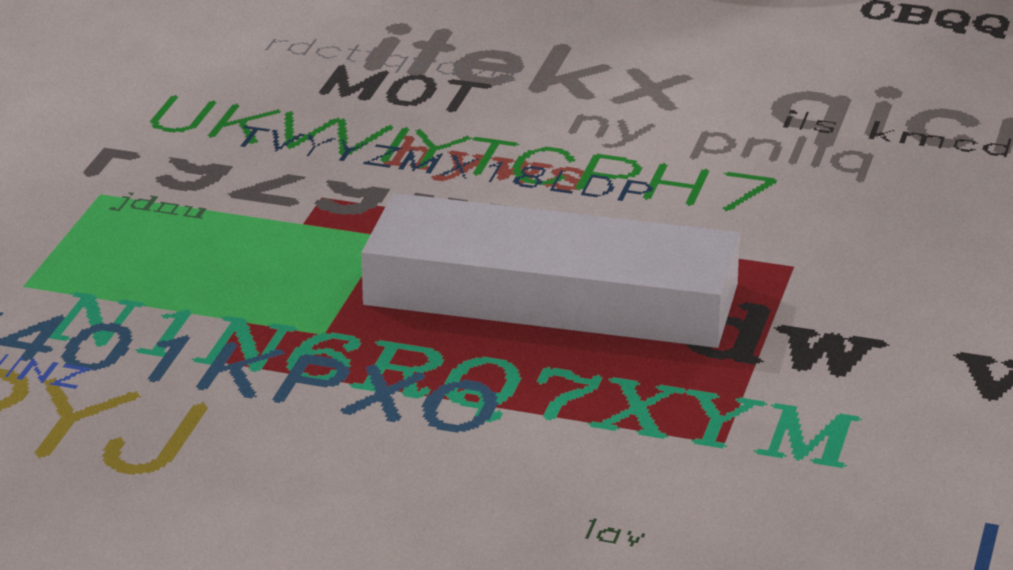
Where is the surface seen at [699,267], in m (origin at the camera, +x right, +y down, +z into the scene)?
(0.046, -0.004, 0.658)

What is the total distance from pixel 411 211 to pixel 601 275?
55mm

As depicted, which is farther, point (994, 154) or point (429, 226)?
point (994, 154)

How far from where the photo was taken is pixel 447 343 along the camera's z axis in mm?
657

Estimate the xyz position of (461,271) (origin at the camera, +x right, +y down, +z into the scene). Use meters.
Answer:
(-0.011, -0.003, 0.660)

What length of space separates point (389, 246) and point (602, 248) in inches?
2.02

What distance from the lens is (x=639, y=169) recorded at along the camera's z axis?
0.73 meters

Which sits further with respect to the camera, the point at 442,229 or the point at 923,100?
the point at 923,100

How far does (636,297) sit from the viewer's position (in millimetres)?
653

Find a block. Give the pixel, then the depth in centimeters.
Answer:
(552,269), 65.7 centimeters

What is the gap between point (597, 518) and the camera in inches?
23.54

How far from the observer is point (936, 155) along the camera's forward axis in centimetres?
73.4

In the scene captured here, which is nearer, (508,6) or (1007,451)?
(1007,451)

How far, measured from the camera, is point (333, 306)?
0.67 meters

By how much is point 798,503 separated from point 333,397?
111 millimetres

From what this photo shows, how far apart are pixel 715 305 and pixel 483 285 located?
56 millimetres

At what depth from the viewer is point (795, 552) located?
1.927 ft

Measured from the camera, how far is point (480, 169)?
0.73 m
